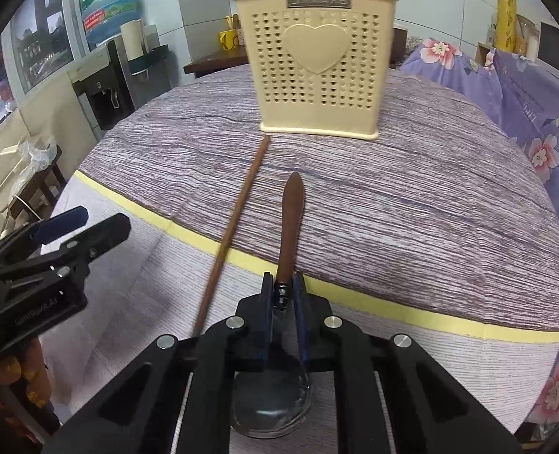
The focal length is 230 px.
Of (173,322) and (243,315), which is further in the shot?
(173,322)

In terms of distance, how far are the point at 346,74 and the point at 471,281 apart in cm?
20.0

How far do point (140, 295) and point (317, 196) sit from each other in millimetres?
152

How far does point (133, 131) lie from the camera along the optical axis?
30.5 centimetres

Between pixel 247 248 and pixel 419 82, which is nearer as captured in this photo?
pixel 247 248

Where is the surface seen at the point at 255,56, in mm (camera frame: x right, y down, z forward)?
(-23, -160, 168)

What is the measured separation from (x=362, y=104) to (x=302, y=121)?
0.068 metres

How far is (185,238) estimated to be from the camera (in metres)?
0.160

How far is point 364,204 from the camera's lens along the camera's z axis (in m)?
0.162

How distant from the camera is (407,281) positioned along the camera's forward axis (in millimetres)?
122

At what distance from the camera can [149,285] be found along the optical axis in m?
0.138

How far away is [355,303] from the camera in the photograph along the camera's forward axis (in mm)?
120

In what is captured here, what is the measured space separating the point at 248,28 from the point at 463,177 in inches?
9.98

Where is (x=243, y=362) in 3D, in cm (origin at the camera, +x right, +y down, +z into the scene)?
(-1.2, 4.5, 6.5)

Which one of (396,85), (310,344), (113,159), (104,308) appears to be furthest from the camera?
(396,85)

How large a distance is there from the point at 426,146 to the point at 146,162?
329 mm

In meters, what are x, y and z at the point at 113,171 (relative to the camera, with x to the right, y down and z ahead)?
(-0.224, -0.073, 0.239)

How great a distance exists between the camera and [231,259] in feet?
0.478

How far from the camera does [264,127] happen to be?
0.781 feet

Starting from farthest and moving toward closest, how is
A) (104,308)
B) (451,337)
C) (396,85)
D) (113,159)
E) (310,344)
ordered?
1. (396,85)
2. (113,159)
3. (104,308)
4. (451,337)
5. (310,344)

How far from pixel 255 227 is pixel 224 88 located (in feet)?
1.125

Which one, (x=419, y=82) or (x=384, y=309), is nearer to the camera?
(x=384, y=309)

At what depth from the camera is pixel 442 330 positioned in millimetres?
99
